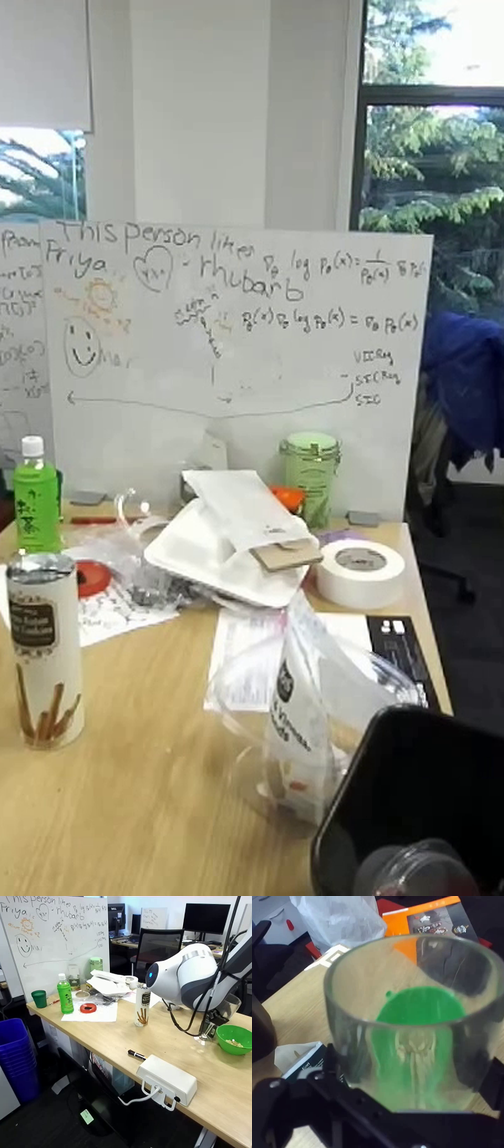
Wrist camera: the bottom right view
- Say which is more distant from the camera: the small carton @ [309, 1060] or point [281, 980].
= point [281, 980]
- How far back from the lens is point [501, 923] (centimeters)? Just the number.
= 179.3
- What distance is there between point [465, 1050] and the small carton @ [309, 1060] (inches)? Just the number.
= 10.0
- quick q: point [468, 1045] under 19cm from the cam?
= yes
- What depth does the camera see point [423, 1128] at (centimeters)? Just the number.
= 8.7
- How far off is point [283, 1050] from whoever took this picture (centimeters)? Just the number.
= 35.8
